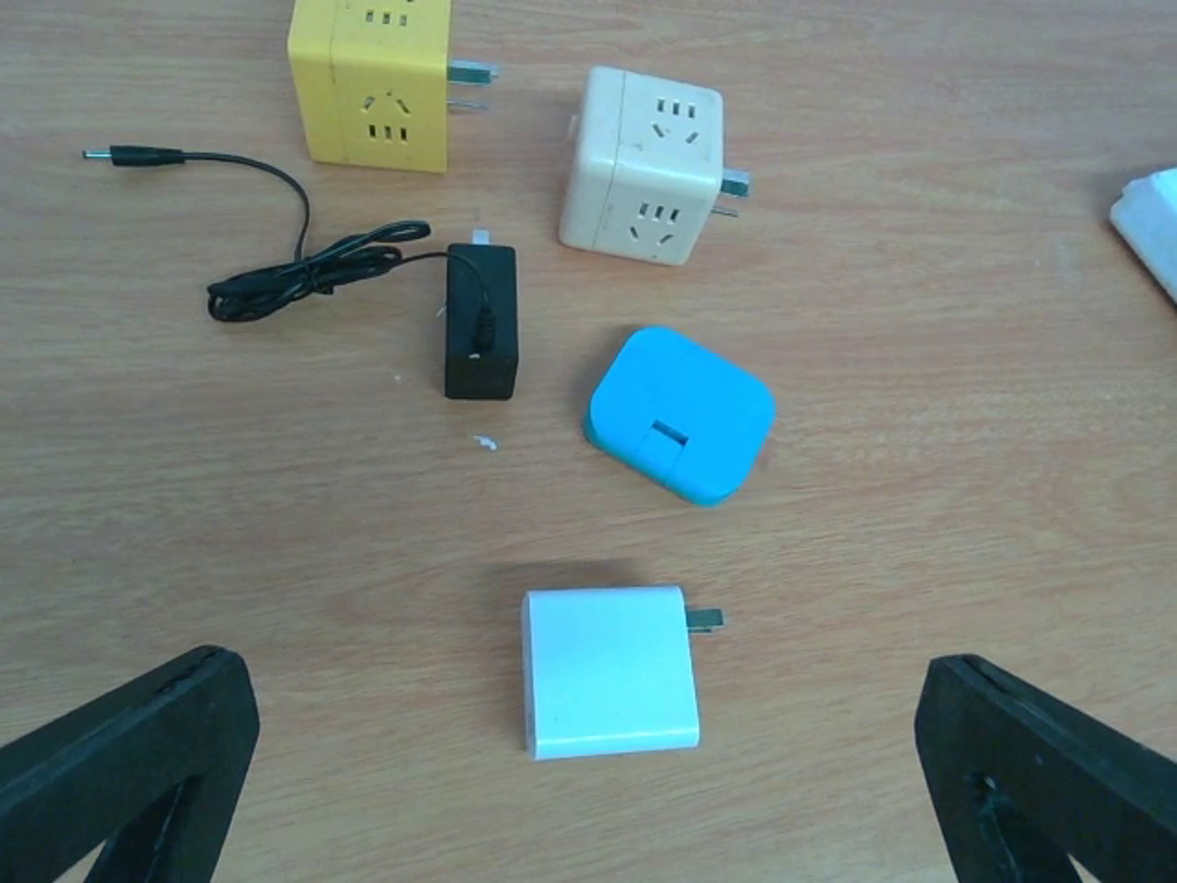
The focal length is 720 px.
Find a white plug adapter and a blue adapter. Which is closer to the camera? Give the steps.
White plug adapter: pixel (607, 672), depth ≈ 21.8 cm
Blue adapter: pixel (679, 412), depth ≈ 27.4 cm
Depths: 21.8 < 27.4
Answer: white plug adapter
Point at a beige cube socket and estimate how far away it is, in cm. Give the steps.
Position in the image: (642, 140)
Opposite edges: (644, 259), (676, 82)
Size in pixels = √((676 - 644)² + (259 - 82)²) = 180 px
True size ≈ 7.1 cm
Depth = focal length × true size / size in pixels = 720 × 7.1 / 180 = 28.4 cm
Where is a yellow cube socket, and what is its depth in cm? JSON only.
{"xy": [372, 74], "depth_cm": 27.1}
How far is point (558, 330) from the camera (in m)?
0.299
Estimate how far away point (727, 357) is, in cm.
30.8
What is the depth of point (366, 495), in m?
0.257
